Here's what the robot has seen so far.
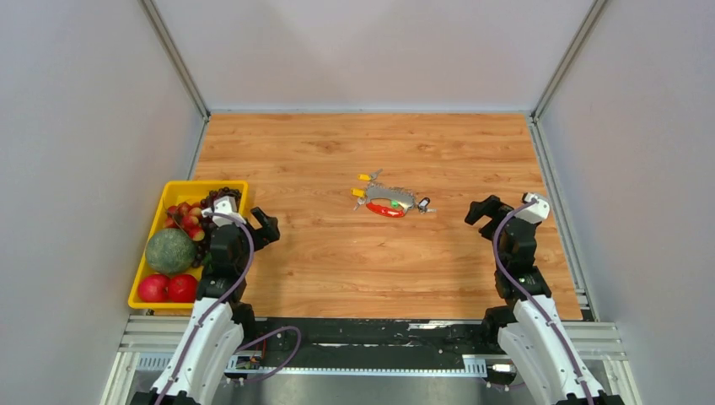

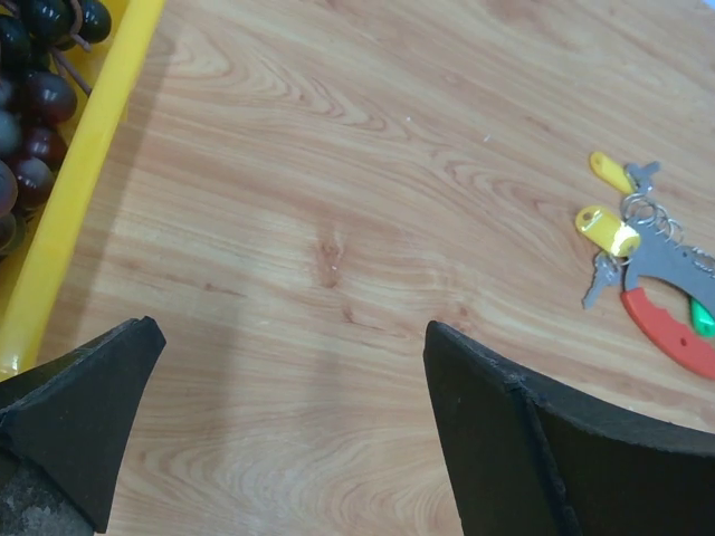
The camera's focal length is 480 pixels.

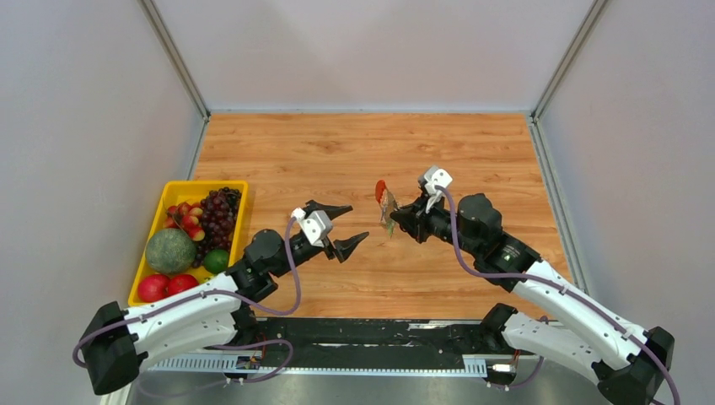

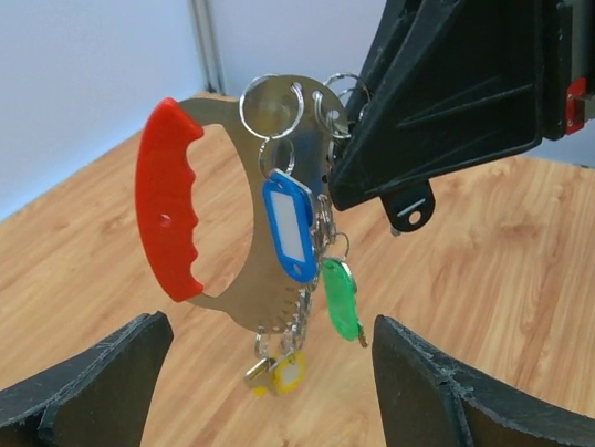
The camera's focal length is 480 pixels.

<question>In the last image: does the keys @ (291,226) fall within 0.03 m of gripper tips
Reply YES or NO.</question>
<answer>NO</answer>
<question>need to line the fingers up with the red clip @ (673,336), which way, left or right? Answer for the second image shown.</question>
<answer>Right!</answer>
